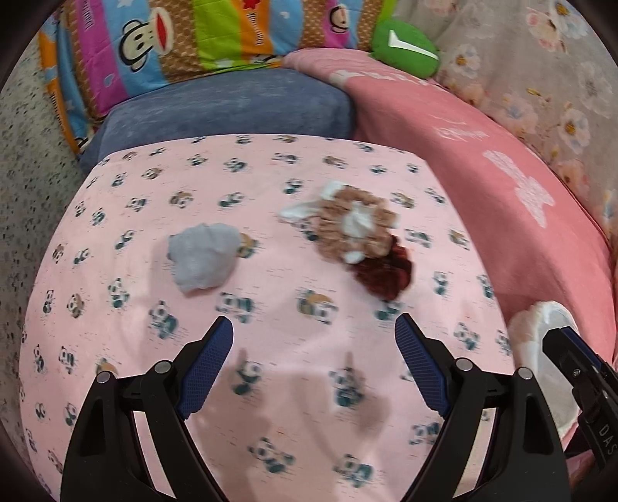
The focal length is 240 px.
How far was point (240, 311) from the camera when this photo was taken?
199 mm

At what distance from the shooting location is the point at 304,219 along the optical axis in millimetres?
266

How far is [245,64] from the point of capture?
2.107 feet

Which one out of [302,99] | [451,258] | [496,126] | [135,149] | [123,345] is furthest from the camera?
[496,126]

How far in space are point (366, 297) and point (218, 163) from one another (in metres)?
0.271

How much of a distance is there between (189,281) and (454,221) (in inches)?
13.83

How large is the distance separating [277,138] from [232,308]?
0.291 metres

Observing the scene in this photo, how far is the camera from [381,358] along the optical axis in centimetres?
19.2

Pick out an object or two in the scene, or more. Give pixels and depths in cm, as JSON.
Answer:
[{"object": "crumpled grey-white tissue", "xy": [202, 255], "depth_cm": 18.4}, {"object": "pink panda cloth", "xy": [270, 340], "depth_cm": 18.9}, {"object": "blue cushion", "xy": [231, 104], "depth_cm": 46.0}]

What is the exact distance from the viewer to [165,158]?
31.0 cm

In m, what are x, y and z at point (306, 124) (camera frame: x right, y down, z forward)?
(-0.021, -0.345, 0.575)

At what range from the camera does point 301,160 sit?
0.330 meters

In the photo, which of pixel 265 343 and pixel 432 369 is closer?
pixel 432 369

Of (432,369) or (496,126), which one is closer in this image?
(432,369)

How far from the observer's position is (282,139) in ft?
1.184

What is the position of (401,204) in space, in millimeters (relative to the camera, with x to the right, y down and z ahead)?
(120, -68, 309)

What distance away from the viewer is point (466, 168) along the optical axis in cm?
37.9

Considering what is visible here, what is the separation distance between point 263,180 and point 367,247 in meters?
0.166
